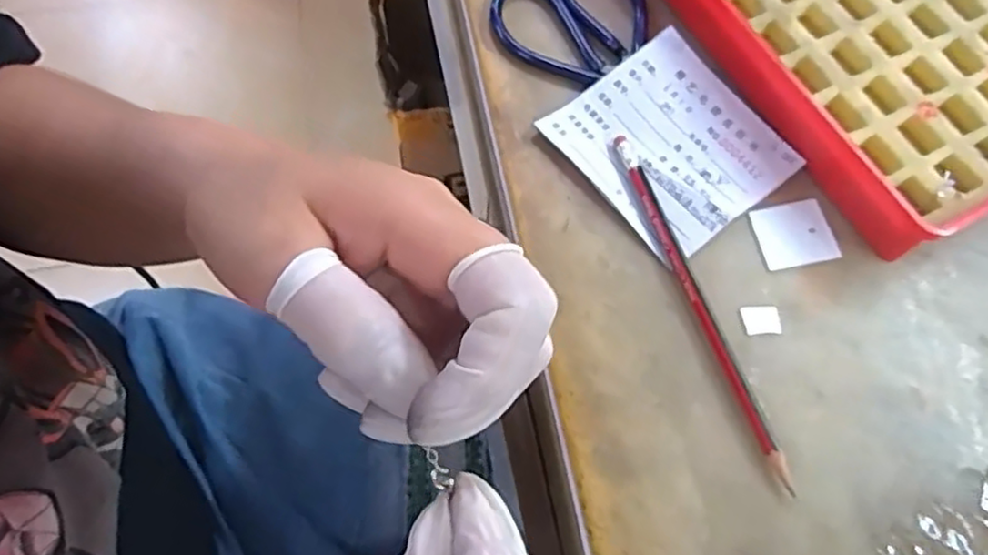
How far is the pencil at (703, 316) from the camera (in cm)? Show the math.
Opposite edges: (616, 137), (793, 495)
True size parallel to the image plane ≈ 17.3 cm
Size in the image = √((793 - 616)² + (495 - 137)²) = 399 px
Focal length ≈ 680 px
Distance from the camera = focal length × true size / size in the image = 680 × 17.3 / 399 = 29.5 cm
